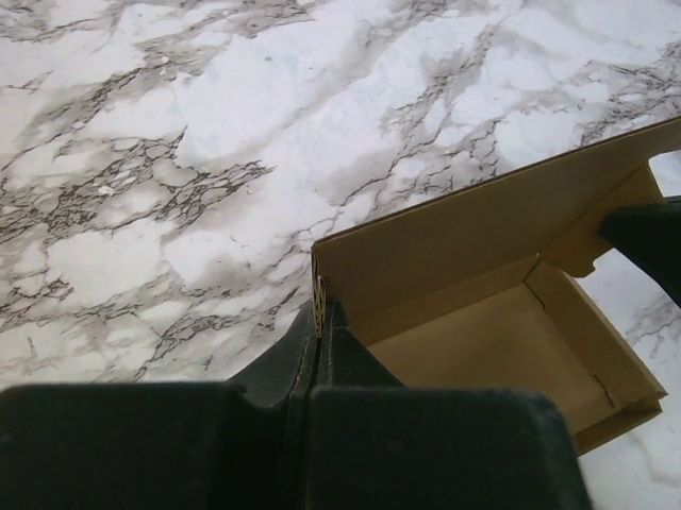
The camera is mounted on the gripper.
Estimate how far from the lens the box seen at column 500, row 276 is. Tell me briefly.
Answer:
Its depth is about 0.207 m.
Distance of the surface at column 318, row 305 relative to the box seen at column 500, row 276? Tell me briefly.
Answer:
Close to 0.118 m.
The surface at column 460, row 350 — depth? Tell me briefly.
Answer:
0.218 m or so.
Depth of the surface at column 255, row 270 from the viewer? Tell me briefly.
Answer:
Roughly 0.223 m.
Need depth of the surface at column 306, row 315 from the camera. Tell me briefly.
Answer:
I'd estimate 0.130 m.
